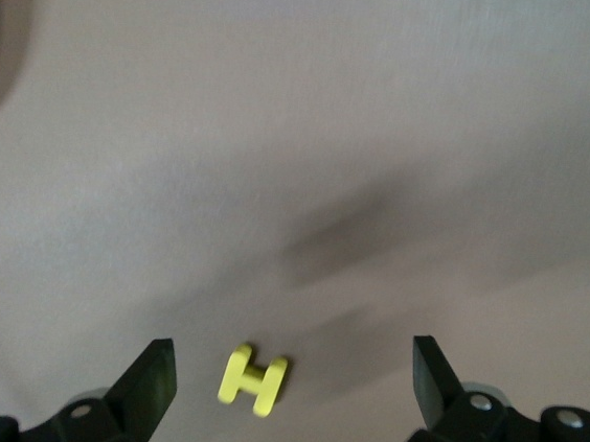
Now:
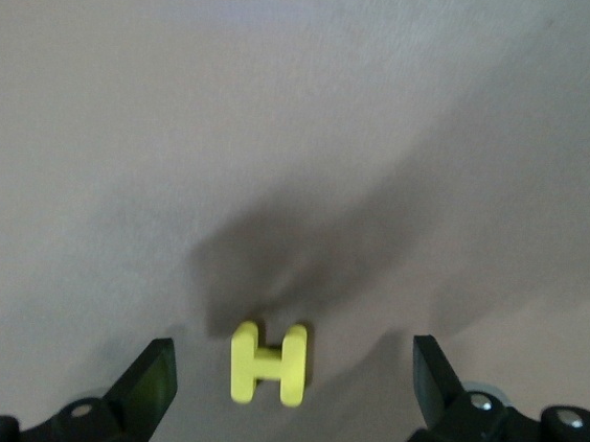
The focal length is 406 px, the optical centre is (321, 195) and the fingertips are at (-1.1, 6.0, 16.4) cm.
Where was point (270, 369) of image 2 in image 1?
[253, 385]
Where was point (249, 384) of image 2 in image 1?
[235, 391]
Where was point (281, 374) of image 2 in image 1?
[260, 391]
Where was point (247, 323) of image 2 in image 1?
[244, 346]
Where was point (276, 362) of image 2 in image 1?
[259, 381]
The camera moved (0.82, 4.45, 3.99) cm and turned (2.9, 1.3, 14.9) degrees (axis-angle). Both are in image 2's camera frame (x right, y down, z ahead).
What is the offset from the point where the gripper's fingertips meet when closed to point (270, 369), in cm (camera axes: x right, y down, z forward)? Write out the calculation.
In image 1: (253, 385)
Lens distortion: small
Without the rotation = (253, 385) rotated by (-2.9, -1.3, -14.9) degrees = (297, 424)
Disparity in y = 424 − 369 = 55 px
Pixels from centre = 424 − 195 = 229 px
Depth = (focal length × move down − pixels from centre × move ahead) ÷ disparity = (406 × 4.45 − 229 × 3.99) ÷ 55 = (1806.7 − 913.71) ÷ 55 = 892.99 ÷ 55 = 16.2 cm
Right of the camera = (x − centre x) × depth ÷ focal length = (270 − 321) × 16.2 ÷ 406 = -2.0 cm
Down from the camera = (y − centre y) × depth ÷ focal length = (369 − 195) × 16.2 ÷ 406 = 6.9 cm
Offset = (right, down, depth) − fingertips = (-2.0, 6.9, 16.2) − (-1.1, 6.0, 16.4) = (-0.9, 0.9, -0.2) cm
Between the fingers? maybe
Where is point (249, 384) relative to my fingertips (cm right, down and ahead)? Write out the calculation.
In image 1: (235, 391)
Lens distortion: small
Without the rotation = (235, 391) rotated by (-2.9, -1.3, -14.9) degrees = (281, 435)
Disparity in y = 435 − 384 = 51 px
Pixels from centre = 435 − 195 = 240 px
Depth = (focal length × move down − pixels from centre × move ahead) ÷ disparity = (406 × 4.45 − 240 × 3.99) ÷ 51 = (1806.7 − 957.6) ÷ 51 = 849.1 ÷ 51 = 16.6 cm
Right of the camera = (x − centre x) × depth ÷ focal length = (249 − 321) × 16.6 ÷ 406 = -2.9 cm
Down from the camera = (y − centre y) × depth ÷ focal length = (384 − 195) × 16.6 ÷ 406 = 7.7 cm
Offset = (right, down, depth) − fingertips = (-2.9, 7.7, 16.6) − (-1.1, 6.0, 16.4) = (-1.8, 1.7, 0.2) cm
Between the fingers? no
